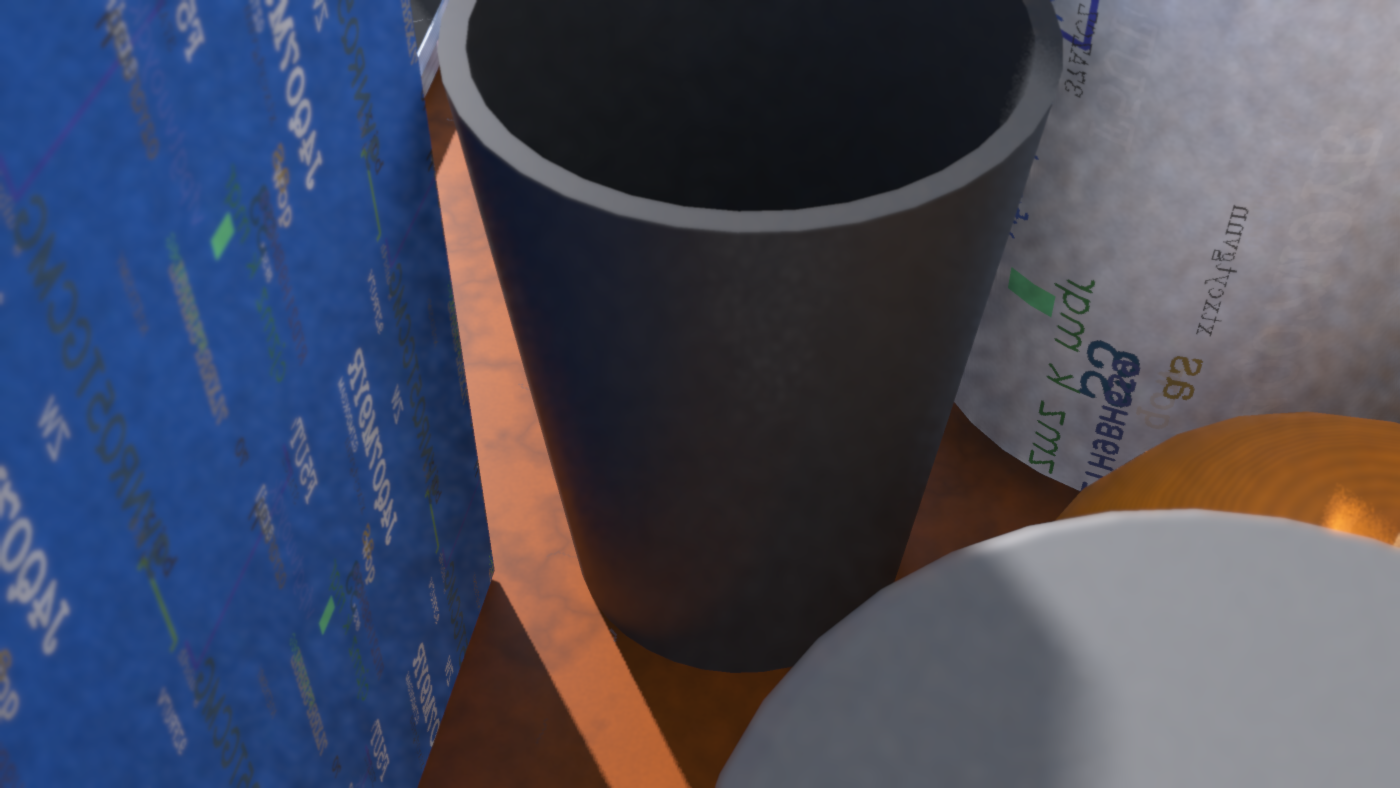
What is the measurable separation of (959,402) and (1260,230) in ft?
0.209

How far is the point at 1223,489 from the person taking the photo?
0.171m

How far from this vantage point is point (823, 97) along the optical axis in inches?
8.74

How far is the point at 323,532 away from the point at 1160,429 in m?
0.119

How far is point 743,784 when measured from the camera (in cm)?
8.5

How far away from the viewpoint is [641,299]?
0.172 meters

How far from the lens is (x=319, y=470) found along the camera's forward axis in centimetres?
16.8

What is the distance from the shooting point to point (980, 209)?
0.565ft

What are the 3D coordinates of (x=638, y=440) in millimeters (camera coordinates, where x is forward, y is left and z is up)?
(193, 7, -5)

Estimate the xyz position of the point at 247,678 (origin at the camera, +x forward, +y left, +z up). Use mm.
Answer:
(157, 42, -26)

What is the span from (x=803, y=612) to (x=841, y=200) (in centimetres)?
5.6

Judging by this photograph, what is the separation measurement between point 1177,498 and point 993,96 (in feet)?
0.176

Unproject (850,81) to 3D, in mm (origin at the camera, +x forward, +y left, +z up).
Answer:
(219, -19, 40)

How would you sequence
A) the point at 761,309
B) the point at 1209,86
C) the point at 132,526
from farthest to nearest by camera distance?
the point at 1209,86 → the point at 761,309 → the point at 132,526

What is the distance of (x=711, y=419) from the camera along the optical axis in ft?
0.610

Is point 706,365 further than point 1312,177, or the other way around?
point 1312,177

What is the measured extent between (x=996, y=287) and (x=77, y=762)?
0.146 m

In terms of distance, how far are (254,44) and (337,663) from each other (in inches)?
2.82

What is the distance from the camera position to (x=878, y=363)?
7.18 inches

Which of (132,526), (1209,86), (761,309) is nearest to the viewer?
(132,526)

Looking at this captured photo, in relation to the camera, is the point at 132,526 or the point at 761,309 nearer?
the point at 132,526

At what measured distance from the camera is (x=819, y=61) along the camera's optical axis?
0.719 feet
